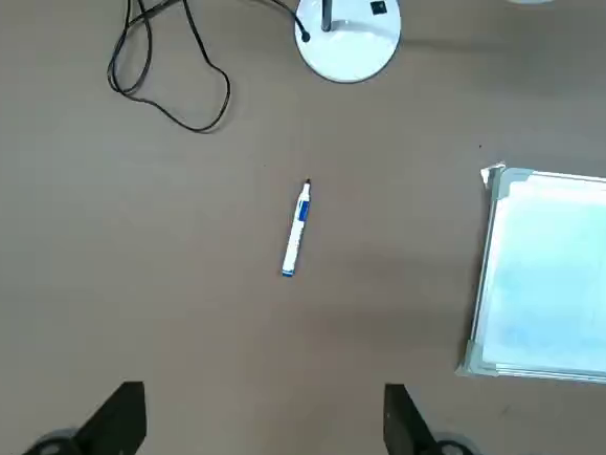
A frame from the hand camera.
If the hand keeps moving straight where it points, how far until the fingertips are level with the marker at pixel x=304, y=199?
About 0.408 metres.
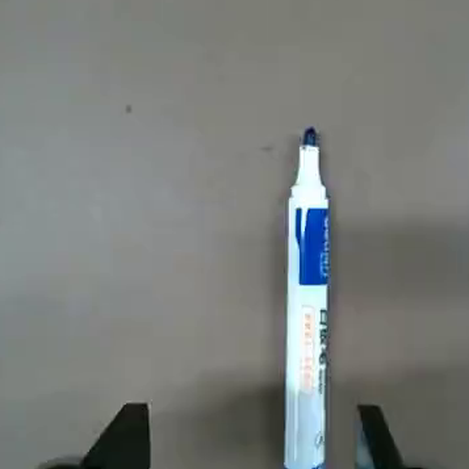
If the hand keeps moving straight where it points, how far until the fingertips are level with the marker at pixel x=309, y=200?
About 0.038 metres.
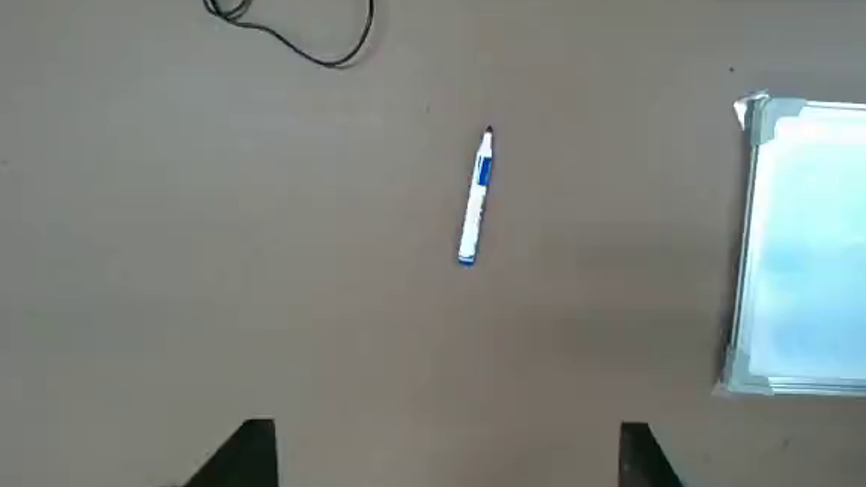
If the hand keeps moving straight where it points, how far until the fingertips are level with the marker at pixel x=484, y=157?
About 0.419 metres.
